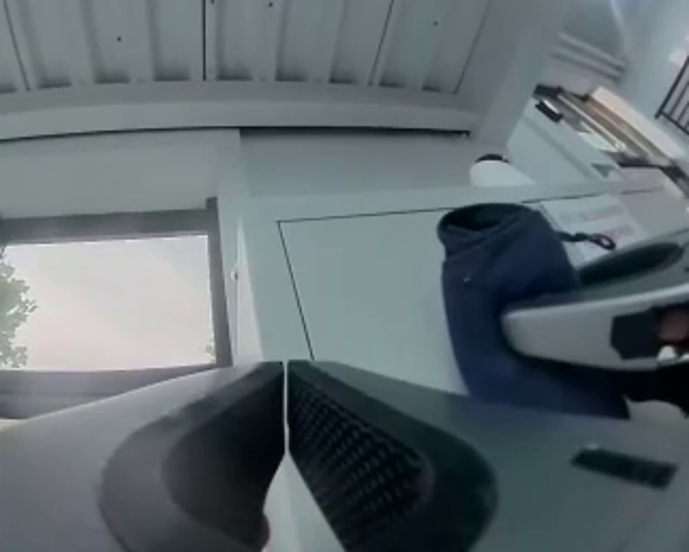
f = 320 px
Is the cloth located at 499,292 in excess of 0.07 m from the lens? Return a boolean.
True
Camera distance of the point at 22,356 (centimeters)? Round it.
71
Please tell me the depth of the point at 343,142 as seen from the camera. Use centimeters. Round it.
120
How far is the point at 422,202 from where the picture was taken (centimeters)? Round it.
32
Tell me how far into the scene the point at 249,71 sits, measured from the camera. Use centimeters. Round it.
106
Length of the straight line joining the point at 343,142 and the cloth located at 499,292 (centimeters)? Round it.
116
